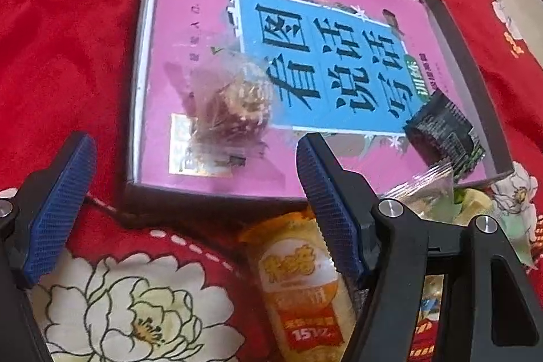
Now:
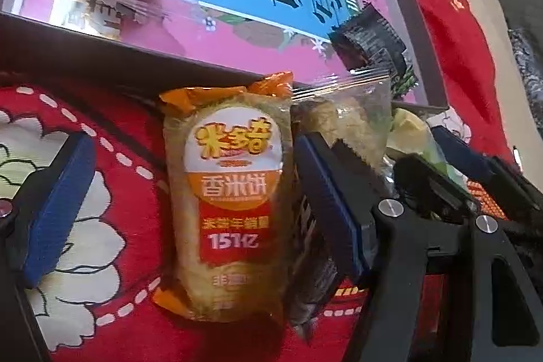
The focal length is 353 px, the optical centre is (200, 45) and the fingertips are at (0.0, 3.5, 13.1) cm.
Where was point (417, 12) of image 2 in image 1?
[478, 78]
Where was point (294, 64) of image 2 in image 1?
[374, 167]
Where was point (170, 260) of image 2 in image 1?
[275, 349]
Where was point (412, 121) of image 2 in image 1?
[480, 200]
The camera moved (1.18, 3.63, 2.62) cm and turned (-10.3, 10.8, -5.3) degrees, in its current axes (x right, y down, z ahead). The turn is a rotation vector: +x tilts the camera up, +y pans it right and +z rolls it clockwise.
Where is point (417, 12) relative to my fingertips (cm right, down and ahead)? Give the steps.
In image 1: (478, 78)
Lens distortion: too large to triangulate
Depth ≈ 27.3 cm
Right of the camera ≈ 19.5 cm
Down from the camera ≈ -3.0 cm
Offset = (right, down, depth) − fingertips = (19.5, -3.0, 27.3) − (0.0, 3.5, 13.1) = (19.5, -6.5, 14.2) cm
Would closing now pinch that exact spot? no
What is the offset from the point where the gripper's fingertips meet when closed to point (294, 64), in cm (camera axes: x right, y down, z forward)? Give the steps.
In image 1: (374, 167)
Lens distortion: too large to triangulate
Depth ≈ 19.6 cm
Right of the camera ≈ 5.4 cm
Down from the camera ≈ 1.1 cm
Offset = (right, down, depth) − fingertips = (5.4, 1.1, 19.6) − (0.0, 3.5, 13.1) = (5.4, -2.4, 6.5) cm
Would closing now pinch that exact spot? no
